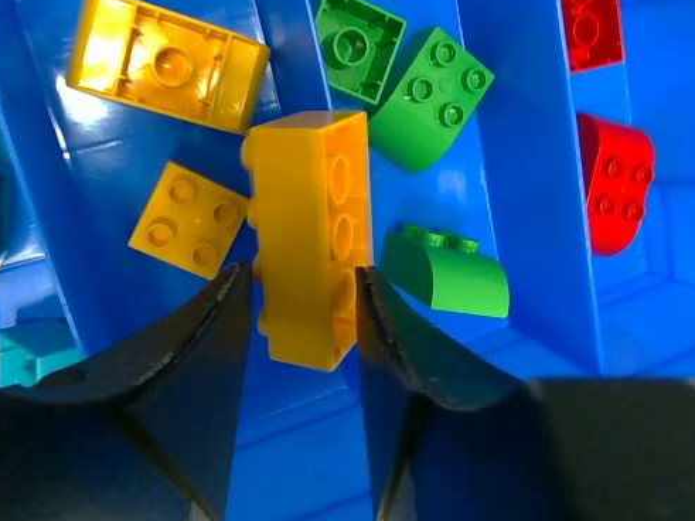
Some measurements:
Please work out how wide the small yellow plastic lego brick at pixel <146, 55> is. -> 3.2 centimeters.
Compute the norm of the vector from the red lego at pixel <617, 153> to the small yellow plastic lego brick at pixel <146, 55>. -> 19.5 centimeters.
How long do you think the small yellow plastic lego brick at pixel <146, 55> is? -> 5.9 centimeters.
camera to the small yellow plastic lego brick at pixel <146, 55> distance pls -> 17.6 centimeters.
